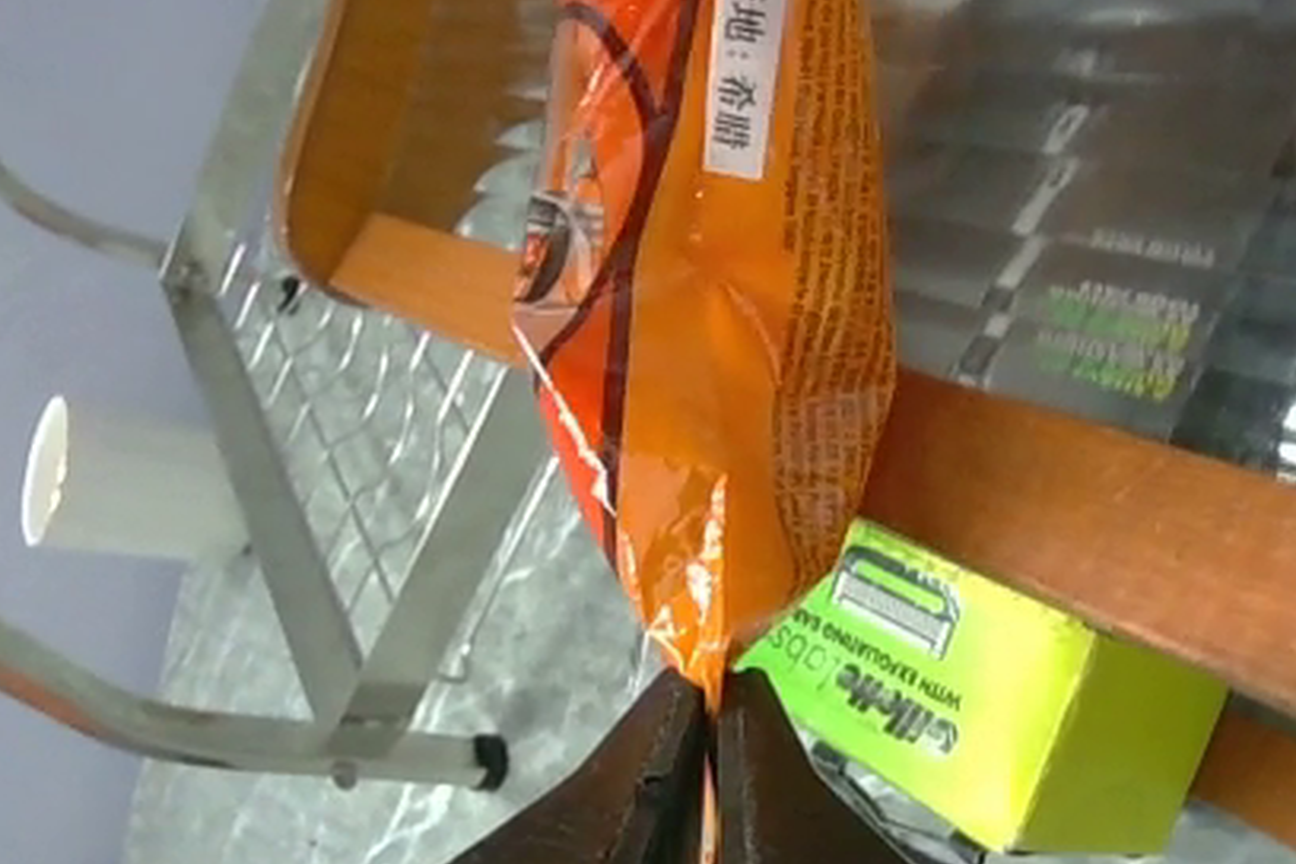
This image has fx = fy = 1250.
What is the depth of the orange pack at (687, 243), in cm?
13.7
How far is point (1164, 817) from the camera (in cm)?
25.4
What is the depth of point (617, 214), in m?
0.131
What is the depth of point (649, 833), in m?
0.095
